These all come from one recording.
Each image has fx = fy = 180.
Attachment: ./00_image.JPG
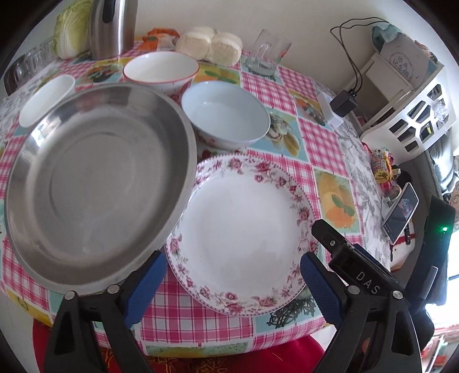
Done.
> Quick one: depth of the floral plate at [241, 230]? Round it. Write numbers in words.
twenty centimetres
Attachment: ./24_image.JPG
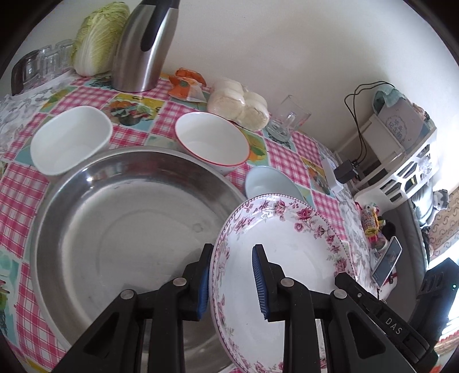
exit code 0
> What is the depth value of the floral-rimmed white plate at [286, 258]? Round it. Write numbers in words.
seventeen centimetres
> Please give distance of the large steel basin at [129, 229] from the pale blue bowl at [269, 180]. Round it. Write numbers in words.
twenty-one centimetres
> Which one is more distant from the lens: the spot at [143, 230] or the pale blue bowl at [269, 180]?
the pale blue bowl at [269, 180]
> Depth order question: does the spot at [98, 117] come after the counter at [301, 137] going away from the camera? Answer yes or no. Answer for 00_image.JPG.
no
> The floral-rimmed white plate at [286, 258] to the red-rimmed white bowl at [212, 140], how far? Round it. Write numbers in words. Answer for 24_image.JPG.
twenty-two centimetres
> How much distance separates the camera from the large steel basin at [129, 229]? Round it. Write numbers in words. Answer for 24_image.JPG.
fifteen centimetres
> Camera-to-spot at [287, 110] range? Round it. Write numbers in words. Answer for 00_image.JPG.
thirty-two centimetres
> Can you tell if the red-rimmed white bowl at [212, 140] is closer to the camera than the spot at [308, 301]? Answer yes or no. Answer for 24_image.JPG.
no
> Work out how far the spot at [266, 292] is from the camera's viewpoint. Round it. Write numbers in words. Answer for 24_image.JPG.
eight centimetres
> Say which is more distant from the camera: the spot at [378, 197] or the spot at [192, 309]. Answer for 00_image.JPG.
the spot at [378, 197]
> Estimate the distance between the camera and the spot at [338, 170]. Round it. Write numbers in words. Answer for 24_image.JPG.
forty-six centimetres
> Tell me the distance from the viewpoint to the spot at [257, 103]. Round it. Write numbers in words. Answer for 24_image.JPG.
thirty-five centimetres
